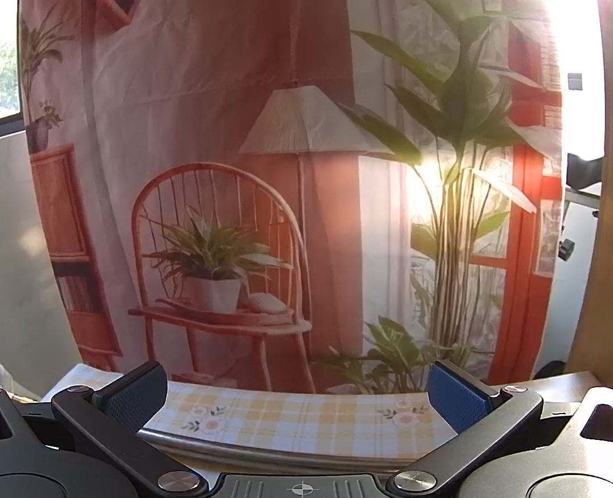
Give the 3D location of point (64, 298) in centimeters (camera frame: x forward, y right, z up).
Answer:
(99.8, -69.4, -13.5)

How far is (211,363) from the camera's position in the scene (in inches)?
37.06

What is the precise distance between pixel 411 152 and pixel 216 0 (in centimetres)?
47.1

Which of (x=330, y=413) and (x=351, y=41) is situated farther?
(x=351, y=41)

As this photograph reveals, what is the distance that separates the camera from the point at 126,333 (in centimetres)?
97.7

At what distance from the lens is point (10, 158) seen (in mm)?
1012

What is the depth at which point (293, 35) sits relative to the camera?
653mm

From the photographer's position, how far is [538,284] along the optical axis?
68.7cm

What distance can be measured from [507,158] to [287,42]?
44.2 centimetres

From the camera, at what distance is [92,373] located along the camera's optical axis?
64.3 cm

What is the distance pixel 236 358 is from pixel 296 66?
651 mm

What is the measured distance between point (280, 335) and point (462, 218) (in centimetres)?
45.8

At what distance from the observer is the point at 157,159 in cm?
79.4

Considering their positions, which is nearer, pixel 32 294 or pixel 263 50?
pixel 263 50

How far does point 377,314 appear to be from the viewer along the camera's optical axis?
80.5 cm

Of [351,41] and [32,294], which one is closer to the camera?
[351,41]

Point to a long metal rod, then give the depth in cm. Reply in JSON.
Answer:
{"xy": [273, 453], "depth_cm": 42.5}

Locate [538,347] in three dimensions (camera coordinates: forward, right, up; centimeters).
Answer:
(71.6, 48.3, -19.7)
